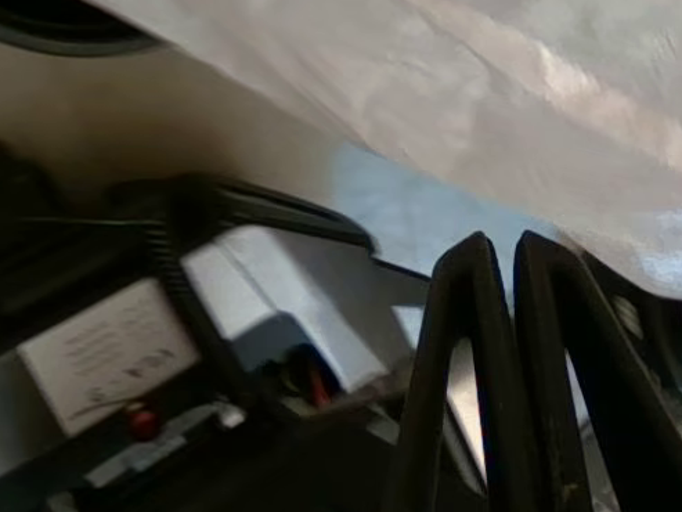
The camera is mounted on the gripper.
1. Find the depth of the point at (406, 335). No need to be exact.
About 77 cm.
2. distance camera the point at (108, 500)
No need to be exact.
Approximately 60 cm.
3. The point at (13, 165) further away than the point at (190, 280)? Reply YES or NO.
YES
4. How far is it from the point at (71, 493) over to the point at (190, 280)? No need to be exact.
About 17 cm.
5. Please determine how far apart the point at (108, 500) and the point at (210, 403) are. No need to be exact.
roughly 9 cm
